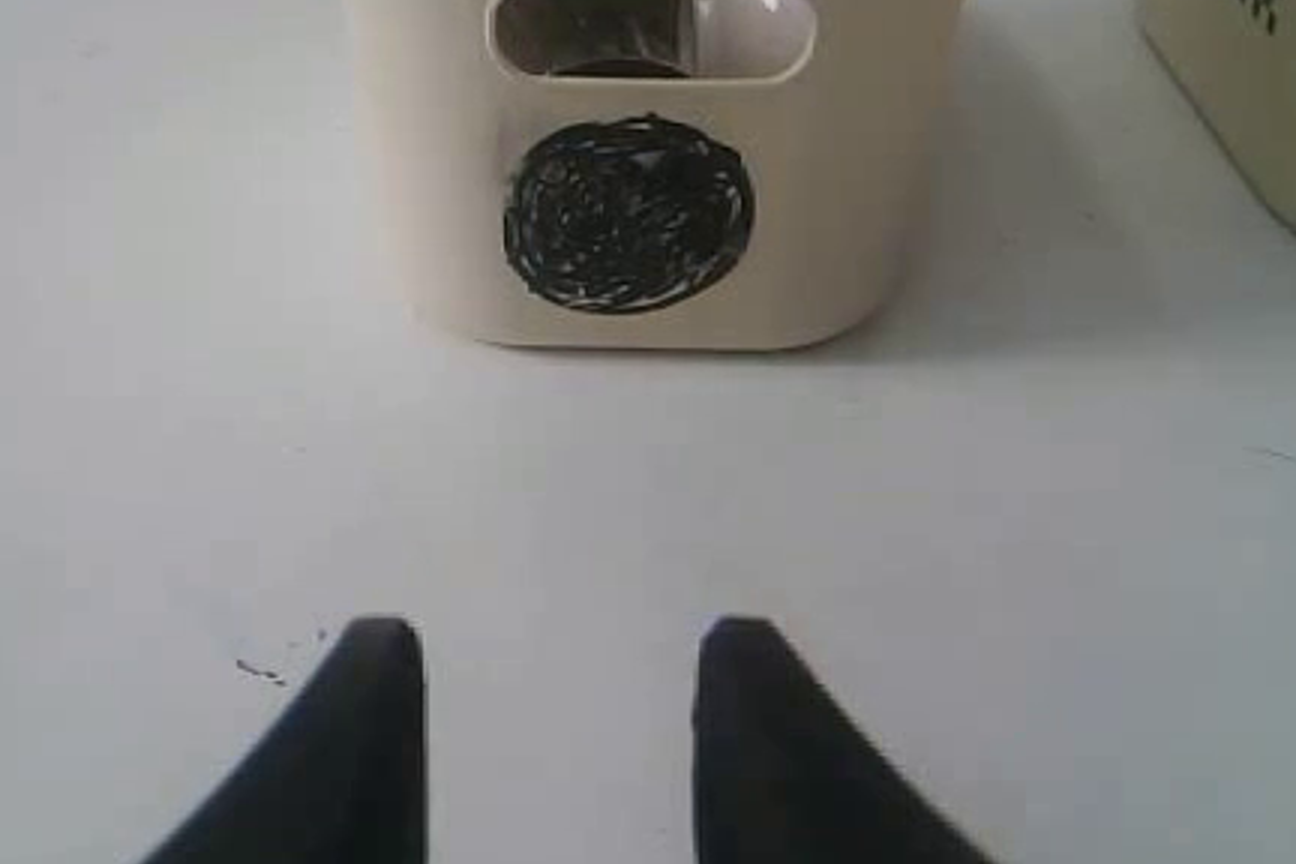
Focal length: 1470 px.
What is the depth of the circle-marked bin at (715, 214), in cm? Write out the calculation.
Physical size ≈ 14.8 cm
Edges: (349, 13), (958, 13)
Size in the image = 958 − 349 = 609 px
Depth = focal length × physical size / size in the image = 1470 × 14.8 / 609 = 35.7 cm
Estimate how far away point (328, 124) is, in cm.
55.0
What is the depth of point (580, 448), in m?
0.392
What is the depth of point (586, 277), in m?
0.391
